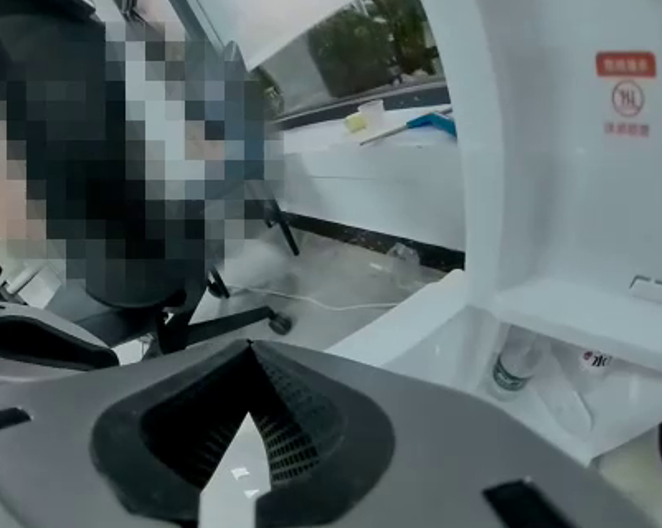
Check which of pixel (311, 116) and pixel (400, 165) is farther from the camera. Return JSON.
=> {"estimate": "pixel (311, 116)"}
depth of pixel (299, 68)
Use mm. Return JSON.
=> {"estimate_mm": 938}
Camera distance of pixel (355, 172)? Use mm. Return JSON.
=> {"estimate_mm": 697}
